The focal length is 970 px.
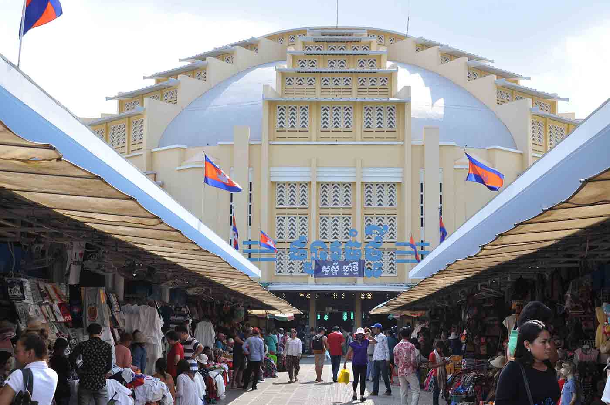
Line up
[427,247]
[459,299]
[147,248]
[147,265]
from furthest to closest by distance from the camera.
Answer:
1. [427,247]
2. [459,299]
3. [147,265]
4. [147,248]

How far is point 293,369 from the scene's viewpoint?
23703 mm

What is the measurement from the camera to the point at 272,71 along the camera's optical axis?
5156 cm

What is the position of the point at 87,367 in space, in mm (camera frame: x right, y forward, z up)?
(-2316, 10312, -1758)

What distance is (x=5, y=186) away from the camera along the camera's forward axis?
754 cm

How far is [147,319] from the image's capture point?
15.0 metres

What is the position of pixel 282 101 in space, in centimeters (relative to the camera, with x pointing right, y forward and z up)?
(-93, 4000, 417)

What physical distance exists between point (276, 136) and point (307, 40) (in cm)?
766

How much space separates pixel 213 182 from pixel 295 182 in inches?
587

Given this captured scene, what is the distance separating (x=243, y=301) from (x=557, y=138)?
24502mm

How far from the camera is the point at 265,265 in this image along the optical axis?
39062 millimetres

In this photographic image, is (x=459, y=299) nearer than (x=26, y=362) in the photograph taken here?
No

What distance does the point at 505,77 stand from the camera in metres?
53.7

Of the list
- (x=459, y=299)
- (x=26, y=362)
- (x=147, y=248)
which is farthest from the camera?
(x=459, y=299)

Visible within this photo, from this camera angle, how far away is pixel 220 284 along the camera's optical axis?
19094 mm

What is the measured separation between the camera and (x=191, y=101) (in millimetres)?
49312

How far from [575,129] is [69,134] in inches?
232

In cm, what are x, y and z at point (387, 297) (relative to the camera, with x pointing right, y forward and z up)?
(355, 4162, -408)

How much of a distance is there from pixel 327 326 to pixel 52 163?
38.4 m

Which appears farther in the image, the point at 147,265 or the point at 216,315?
the point at 216,315

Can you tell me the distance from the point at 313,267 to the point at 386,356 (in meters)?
17.3

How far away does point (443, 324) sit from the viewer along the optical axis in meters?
24.2
